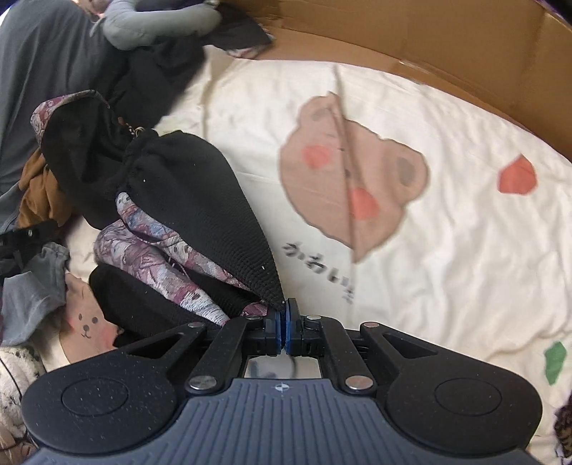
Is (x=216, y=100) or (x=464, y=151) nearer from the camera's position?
(x=464, y=151)

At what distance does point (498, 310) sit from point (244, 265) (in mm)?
261

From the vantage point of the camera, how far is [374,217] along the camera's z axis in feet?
0.894

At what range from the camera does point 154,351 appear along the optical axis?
2.87 inches

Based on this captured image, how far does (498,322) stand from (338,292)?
18.3 centimetres

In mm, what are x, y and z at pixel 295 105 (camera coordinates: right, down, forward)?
(14, -195, 342)

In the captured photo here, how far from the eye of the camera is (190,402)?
1.89 inches

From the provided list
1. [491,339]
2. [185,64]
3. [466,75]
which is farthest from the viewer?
[185,64]

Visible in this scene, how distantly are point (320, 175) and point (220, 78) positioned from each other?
0.274 metres

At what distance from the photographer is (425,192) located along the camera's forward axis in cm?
26.6

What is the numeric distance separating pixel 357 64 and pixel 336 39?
107 millimetres

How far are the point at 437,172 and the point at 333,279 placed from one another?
0.175m

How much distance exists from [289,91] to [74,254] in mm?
462

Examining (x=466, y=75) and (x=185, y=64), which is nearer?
(x=466, y=75)

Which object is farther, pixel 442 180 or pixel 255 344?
pixel 442 180

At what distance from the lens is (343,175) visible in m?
0.291

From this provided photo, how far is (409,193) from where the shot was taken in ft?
0.887

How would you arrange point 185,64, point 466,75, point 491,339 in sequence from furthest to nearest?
point 185,64 > point 466,75 > point 491,339

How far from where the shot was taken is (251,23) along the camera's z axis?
0.425 meters

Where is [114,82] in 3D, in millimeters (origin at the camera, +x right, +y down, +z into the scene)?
(-353, -333, 392)

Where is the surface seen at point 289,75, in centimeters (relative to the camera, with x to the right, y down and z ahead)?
(0.6, -26.8, 36.6)

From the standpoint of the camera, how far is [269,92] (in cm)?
36.2

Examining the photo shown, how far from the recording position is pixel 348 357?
69mm
